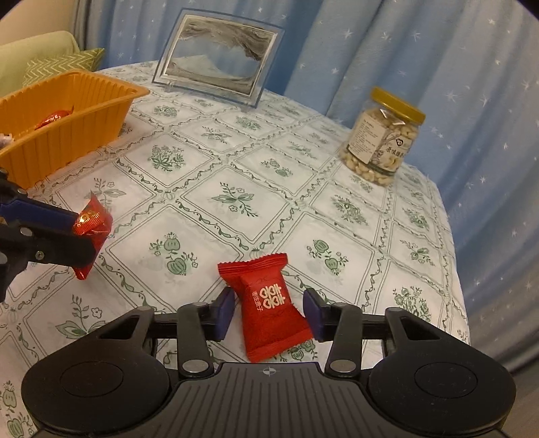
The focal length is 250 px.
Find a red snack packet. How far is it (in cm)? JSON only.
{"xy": [274, 326], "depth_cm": 14.2}
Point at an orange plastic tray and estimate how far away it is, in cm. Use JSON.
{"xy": [101, 99], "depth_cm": 24.3}
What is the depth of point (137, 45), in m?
0.741
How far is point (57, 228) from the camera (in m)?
0.103
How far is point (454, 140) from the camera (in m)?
0.445
